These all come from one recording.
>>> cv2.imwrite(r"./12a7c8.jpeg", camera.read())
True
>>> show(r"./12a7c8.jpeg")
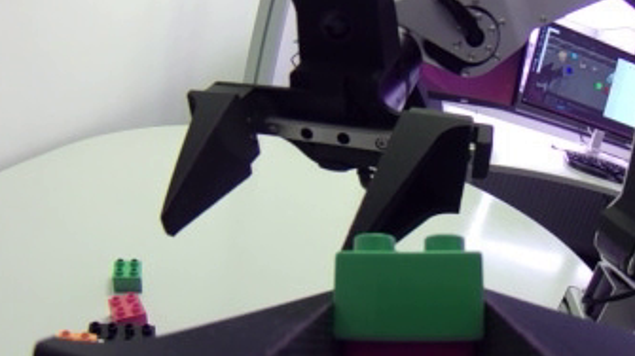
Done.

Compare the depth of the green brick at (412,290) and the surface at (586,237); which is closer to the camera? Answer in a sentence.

Pretty sure it's the green brick at (412,290).

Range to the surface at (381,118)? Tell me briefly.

About 20.8 cm.

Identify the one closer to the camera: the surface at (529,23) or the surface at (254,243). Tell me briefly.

Closer: the surface at (529,23)

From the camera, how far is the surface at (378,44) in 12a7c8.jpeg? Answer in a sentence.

I'd say 20.3 cm.

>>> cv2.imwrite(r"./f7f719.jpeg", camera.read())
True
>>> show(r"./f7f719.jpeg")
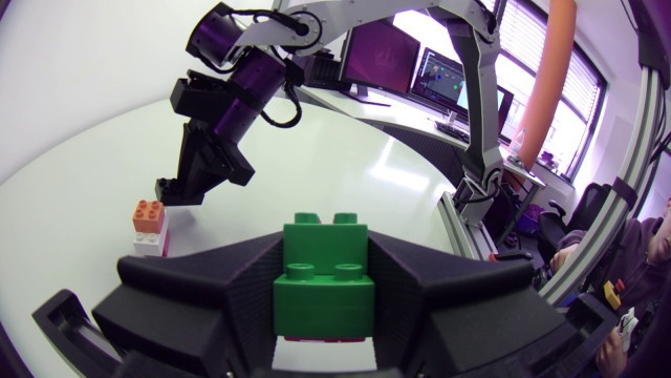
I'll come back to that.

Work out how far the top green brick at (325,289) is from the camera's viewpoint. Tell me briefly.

About 6.6 cm from the camera.

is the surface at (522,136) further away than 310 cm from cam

Nope.

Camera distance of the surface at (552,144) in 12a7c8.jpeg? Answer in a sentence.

The camera is 161.4 cm from the surface at (552,144) in 12a7c8.jpeg.

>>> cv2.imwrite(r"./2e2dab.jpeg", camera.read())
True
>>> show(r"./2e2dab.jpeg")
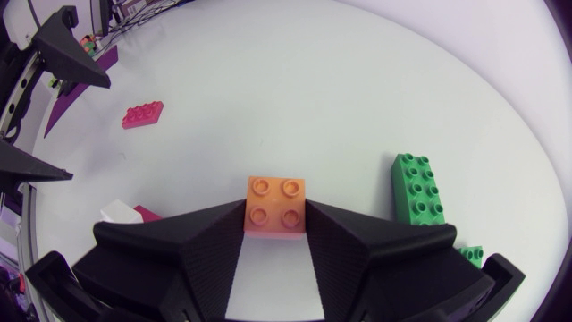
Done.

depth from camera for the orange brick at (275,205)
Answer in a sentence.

The camera is 9.9 cm from the orange brick at (275,205).

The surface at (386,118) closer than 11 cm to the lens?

Nope.

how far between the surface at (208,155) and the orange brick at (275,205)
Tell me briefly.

Around 11.2 cm.

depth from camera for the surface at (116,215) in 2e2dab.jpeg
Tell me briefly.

Around 10.0 cm.

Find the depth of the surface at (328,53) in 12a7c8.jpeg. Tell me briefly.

Around 21.5 cm.

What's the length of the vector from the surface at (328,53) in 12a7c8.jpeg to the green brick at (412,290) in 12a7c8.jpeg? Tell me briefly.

roughly 15.2 cm

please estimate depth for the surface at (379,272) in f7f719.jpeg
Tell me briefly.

Maybe 6.7 cm.

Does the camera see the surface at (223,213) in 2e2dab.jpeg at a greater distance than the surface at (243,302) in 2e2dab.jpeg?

Nope.

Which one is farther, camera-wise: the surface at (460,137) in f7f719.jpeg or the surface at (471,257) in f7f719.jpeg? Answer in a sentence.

That's the surface at (460,137) in f7f719.jpeg.

